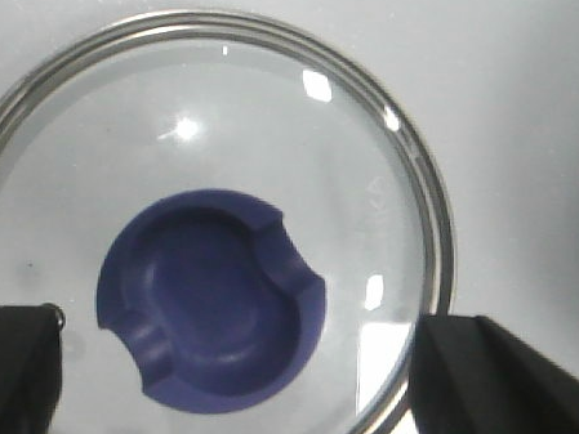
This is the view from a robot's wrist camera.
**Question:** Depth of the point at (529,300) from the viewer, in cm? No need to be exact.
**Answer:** The depth of the point at (529,300) is 24 centimetres.

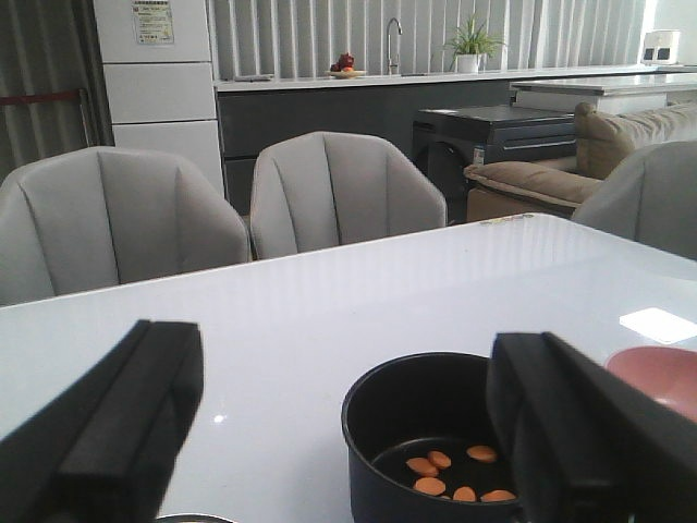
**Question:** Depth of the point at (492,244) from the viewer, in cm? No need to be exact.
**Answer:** The depth of the point at (492,244) is 99 centimetres.

